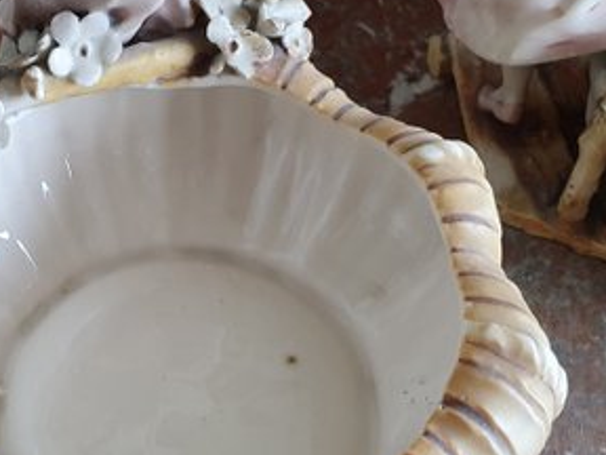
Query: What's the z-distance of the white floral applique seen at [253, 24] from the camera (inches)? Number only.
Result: 18.1
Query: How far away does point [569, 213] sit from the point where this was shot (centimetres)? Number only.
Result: 51.8
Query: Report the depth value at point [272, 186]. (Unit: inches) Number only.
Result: 19.0
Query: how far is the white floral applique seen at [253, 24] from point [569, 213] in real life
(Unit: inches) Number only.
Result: 4.7
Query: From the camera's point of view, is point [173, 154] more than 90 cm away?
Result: No.
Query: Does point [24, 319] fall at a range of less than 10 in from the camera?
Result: No.
